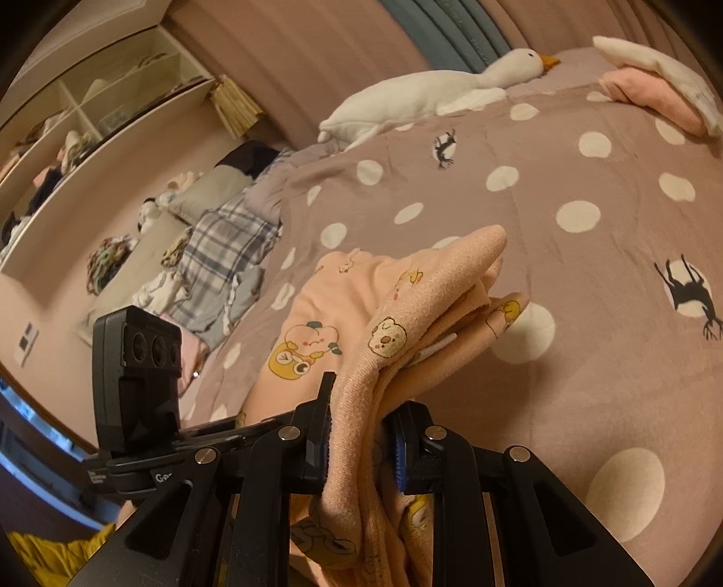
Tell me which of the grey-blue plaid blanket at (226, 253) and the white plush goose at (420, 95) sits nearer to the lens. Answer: white plush goose
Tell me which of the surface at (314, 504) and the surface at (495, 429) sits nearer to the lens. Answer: surface at (314, 504)
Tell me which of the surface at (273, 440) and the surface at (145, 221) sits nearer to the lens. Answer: surface at (273, 440)
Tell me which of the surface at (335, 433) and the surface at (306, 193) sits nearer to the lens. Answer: surface at (335, 433)
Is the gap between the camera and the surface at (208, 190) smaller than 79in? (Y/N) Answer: Y
